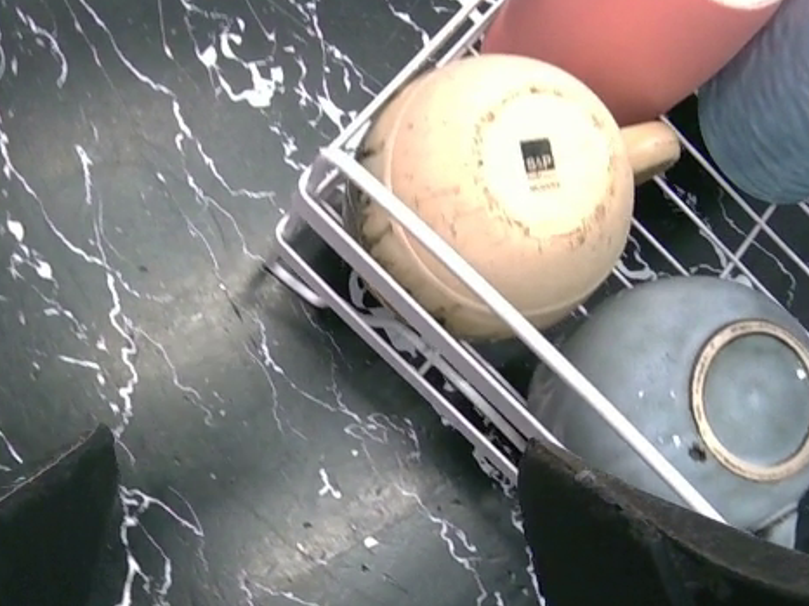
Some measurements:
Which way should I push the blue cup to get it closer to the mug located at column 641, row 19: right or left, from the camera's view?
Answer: Left.
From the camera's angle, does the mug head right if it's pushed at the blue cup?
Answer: Yes.
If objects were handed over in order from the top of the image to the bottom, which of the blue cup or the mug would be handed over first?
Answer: The mug.
